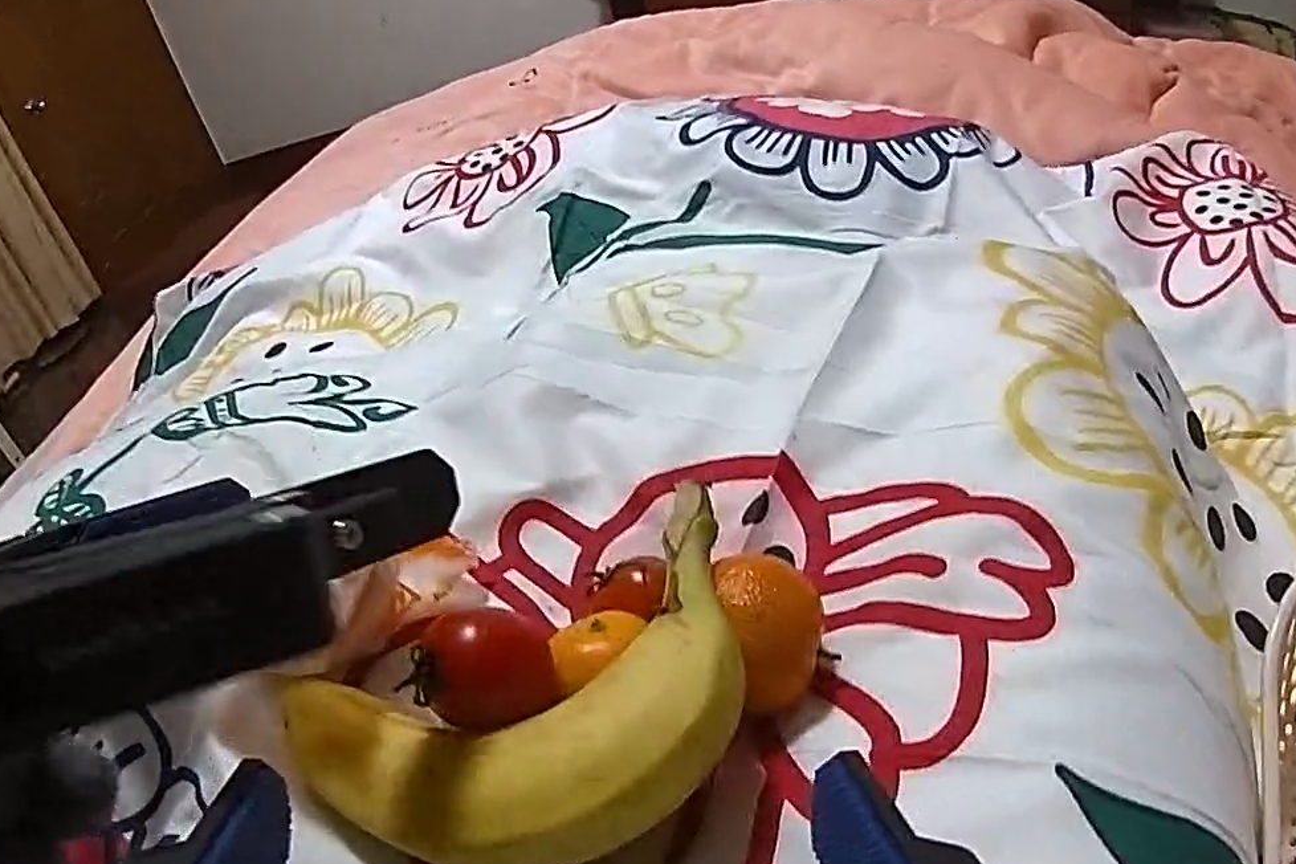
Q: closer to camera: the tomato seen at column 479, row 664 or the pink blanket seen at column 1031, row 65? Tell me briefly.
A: Going with the tomato.
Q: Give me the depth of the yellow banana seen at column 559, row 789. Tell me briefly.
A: Its depth is about 15.1cm.
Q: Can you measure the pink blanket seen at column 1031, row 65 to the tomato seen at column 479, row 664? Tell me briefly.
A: Roughly 77.5cm.
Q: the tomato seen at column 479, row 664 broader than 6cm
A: no
